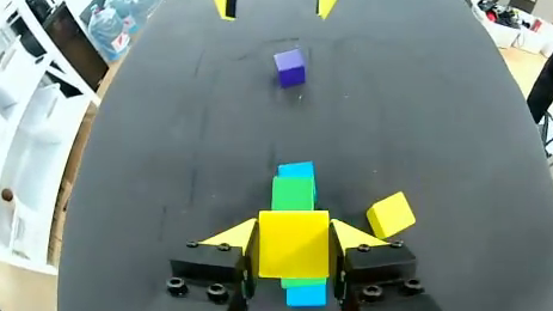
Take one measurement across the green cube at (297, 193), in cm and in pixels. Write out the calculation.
True size ≈ 3.0 cm
Opposite edges: (272, 193), (313, 193)
Size in pixels = 313 - 272 = 41 px
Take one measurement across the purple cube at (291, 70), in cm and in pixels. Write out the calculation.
True size ≈ 3.9 cm
Opposite edges: (287, 52), (294, 83)
Size in pixels = sqrt((294 - 287)^2 + (83 - 52)^2) = 32 px
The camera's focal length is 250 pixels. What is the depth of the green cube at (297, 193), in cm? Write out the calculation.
Distance from the camera = focal length * true size / size in pixels = 250 * 3.0 / 41 = 18.3 cm
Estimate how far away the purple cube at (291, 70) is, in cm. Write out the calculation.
Distance from the camera = focal length * true size / size in pixels = 250 * 3.9 / 32 = 30.5 cm
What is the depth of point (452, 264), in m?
0.182
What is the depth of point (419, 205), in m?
0.219
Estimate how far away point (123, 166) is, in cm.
26.7
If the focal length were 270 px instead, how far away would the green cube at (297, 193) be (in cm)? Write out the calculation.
Distance from the camera = focal length * true size / size in pixels = 270 * 3.0 / 41 = 19.8 cm
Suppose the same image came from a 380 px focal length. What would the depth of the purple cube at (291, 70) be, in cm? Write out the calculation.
Distance from the camera = focal length * true size / size in pixels = 380 * 3.9 / 32 = 46.3 cm
